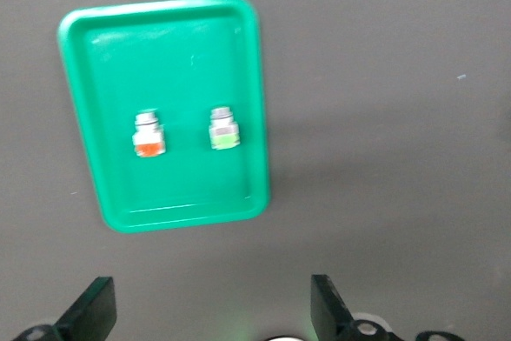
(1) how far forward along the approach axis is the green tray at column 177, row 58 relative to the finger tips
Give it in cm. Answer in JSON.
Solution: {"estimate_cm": 34.3}
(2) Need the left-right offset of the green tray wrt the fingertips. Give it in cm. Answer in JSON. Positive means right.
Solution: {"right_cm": -7.5}
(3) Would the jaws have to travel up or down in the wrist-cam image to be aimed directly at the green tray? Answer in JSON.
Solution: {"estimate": "up"}
